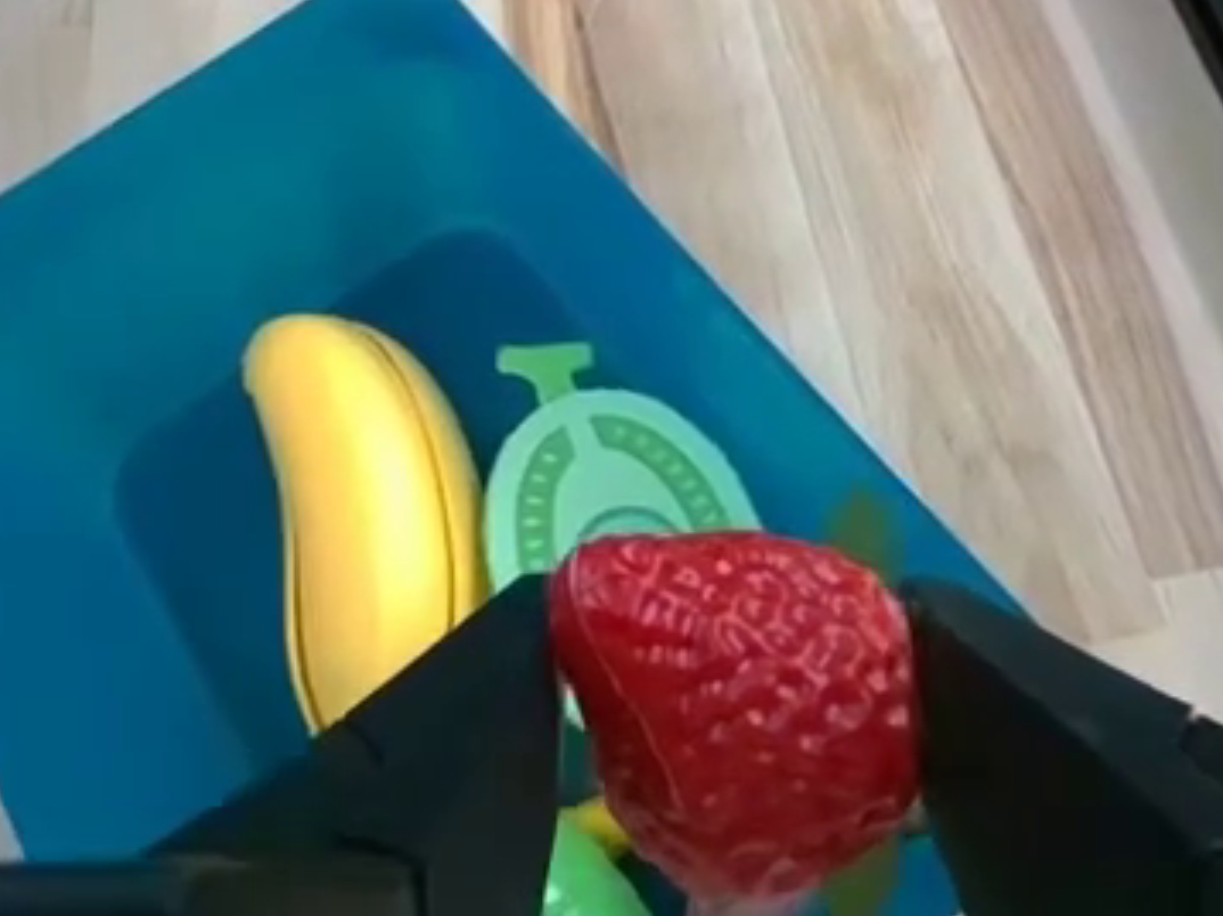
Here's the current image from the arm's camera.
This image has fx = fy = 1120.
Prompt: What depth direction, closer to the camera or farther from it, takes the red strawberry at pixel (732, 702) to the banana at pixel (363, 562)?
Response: farther

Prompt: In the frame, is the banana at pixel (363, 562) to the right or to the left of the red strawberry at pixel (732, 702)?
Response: left

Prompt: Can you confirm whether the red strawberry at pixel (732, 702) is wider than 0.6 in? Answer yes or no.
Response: yes

